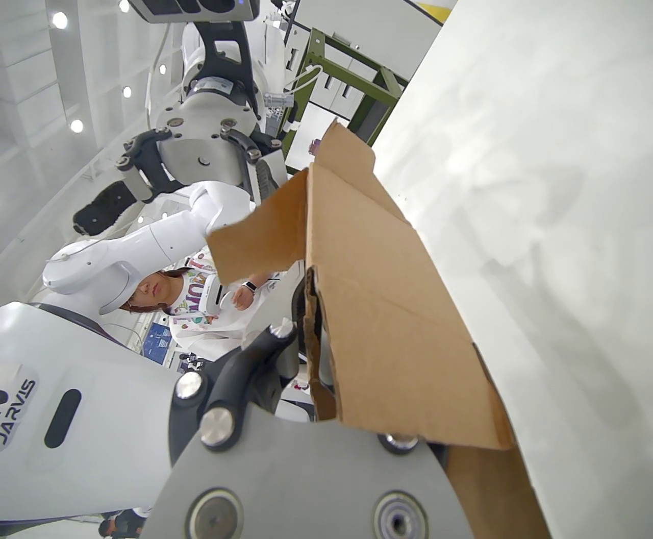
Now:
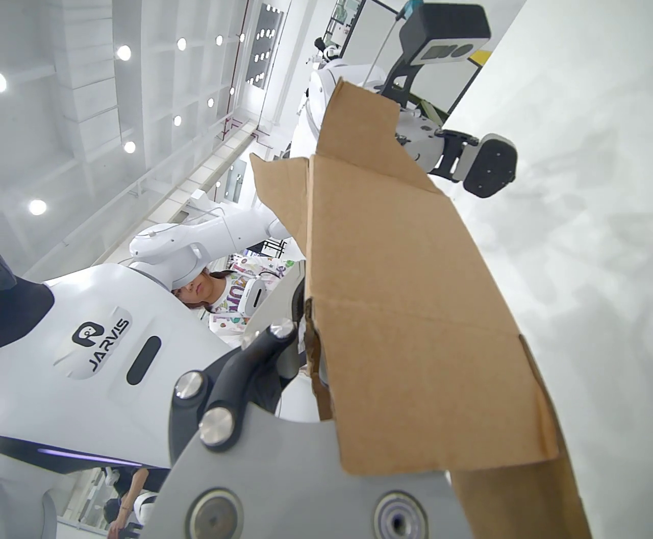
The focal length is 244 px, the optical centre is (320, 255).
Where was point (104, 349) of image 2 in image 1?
[11, 418]
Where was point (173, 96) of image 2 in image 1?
[119, 64]
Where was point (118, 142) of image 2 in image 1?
[63, 121]
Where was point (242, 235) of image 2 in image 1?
[174, 244]
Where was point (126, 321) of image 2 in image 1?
[32, 382]
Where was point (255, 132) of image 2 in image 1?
hidden
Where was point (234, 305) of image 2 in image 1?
[195, 304]
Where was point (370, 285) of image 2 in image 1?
moved
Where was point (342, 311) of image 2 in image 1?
moved
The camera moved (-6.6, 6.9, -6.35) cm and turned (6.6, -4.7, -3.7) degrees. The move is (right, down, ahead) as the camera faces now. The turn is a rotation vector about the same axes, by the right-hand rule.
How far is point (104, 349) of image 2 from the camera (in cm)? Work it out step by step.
In image 1: (11, 418)
Lens distortion: too large to triangulate
Depth by eye ≈ 29.5 cm
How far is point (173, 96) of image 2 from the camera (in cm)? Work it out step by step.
In image 1: (119, 64)
Lens distortion: too large to triangulate
Depth by eye ≈ 462.1 cm
